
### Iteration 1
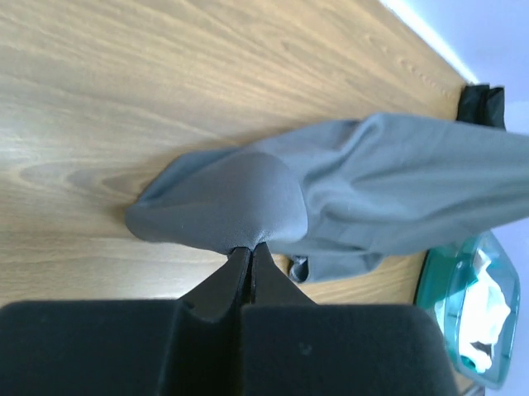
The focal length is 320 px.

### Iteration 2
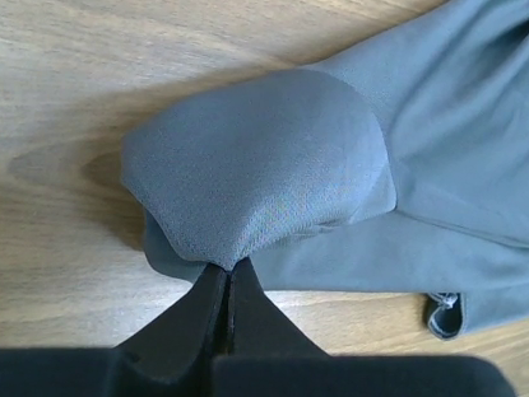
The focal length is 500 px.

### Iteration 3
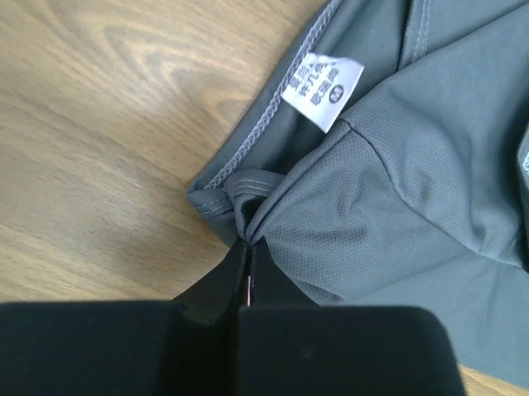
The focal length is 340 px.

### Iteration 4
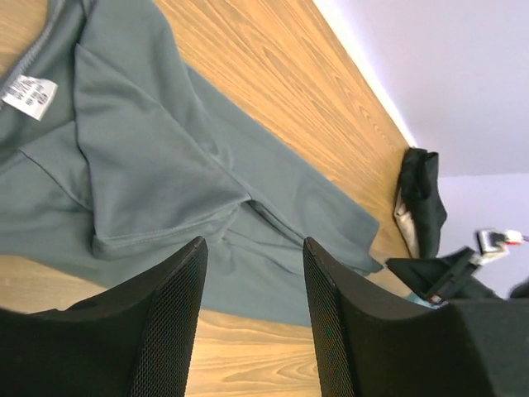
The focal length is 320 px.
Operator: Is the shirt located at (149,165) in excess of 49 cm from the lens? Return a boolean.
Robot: false
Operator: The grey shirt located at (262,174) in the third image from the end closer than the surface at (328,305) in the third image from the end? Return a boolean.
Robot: true
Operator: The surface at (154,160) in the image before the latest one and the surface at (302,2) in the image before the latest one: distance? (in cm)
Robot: 9
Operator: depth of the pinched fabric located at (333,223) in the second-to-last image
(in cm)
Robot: 16
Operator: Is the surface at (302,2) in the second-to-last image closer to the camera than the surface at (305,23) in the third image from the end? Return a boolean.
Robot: true
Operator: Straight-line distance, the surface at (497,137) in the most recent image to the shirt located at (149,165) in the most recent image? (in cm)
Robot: 78
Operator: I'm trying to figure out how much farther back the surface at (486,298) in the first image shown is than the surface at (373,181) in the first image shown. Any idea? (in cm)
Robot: 29
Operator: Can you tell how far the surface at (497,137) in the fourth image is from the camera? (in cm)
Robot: 73
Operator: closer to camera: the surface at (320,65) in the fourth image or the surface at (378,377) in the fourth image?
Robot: surface at (378,377) in the fourth image
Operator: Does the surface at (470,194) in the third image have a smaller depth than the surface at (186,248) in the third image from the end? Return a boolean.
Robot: false
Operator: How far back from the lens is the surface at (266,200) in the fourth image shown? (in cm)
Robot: 39
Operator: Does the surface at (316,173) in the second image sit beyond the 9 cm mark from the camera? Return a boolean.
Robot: true
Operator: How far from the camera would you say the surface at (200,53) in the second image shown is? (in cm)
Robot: 21
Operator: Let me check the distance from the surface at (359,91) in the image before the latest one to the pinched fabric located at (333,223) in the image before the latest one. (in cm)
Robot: 6
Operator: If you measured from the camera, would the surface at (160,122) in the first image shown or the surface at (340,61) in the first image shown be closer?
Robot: surface at (160,122) in the first image shown
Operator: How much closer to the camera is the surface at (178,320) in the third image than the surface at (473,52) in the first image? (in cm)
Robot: 59
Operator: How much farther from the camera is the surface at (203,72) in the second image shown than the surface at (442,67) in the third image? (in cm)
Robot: 5
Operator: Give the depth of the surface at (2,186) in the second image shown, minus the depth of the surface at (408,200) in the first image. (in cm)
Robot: -18
